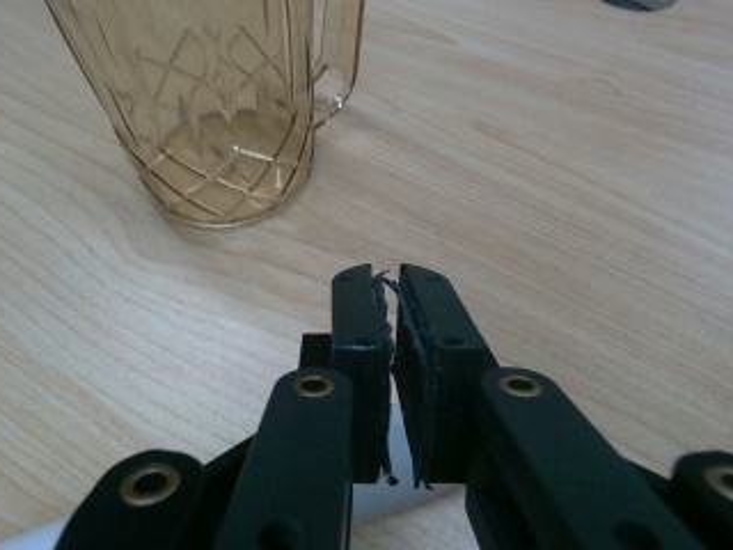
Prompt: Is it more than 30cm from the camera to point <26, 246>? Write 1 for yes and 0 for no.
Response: 0

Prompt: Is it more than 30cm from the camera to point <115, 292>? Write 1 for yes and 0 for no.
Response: 0

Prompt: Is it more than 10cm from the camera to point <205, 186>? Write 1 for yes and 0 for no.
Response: 1

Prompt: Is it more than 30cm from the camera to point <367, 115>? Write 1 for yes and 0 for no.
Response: 0

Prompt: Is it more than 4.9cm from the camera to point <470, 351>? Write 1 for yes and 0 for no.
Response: 1

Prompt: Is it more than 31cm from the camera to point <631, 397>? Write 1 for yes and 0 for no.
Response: 0

